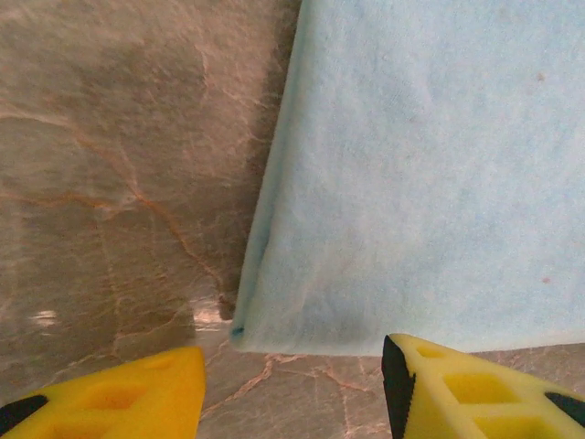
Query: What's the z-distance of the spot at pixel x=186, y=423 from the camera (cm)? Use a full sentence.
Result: The z-distance from the camera to the spot at pixel x=186, y=423 is 7.9 cm.
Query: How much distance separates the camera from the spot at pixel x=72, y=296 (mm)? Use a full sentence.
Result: From the lens, the spot at pixel x=72, y=296 is about 87 mm away.
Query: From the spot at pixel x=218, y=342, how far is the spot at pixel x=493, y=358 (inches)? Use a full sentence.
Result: The spot at pixel x=493, y=358 lies at a distance from the spot at pixel x=218, y=342 of about 5.0 in.
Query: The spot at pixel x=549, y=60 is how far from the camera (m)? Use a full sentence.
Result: From the lens, the spot at pixel x=549, y=60 is about 0.119 m away.
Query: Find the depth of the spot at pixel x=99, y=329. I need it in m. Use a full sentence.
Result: Along the camera's viewing axis, the spot at pixel x=99, y=329 is 0.092 m out.
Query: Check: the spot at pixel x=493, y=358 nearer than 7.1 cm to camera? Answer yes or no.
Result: No.
